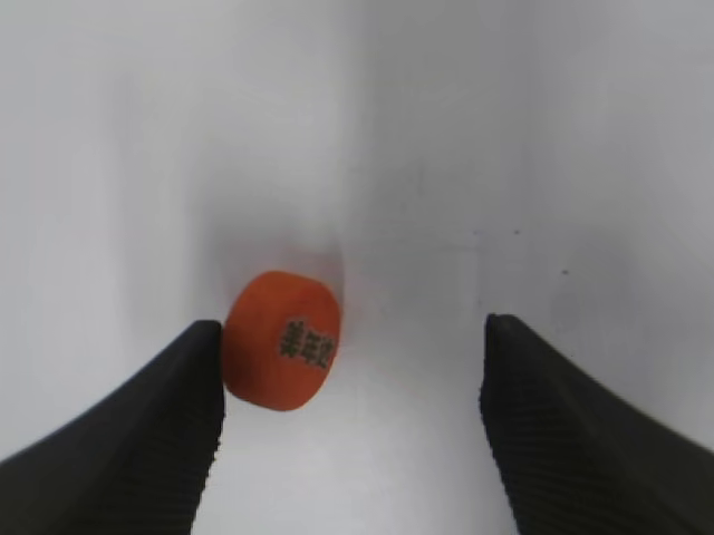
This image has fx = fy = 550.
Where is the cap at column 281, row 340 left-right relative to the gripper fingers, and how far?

Left 0.6 inches.

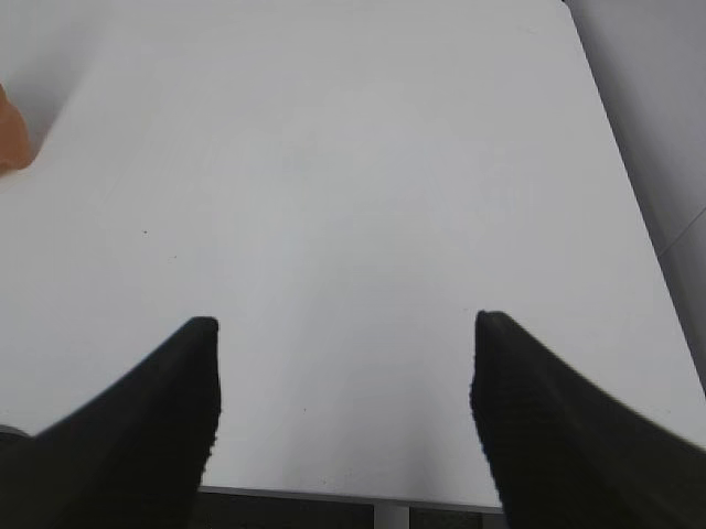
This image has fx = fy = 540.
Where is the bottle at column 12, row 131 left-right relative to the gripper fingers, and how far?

Left 9.7 inches.

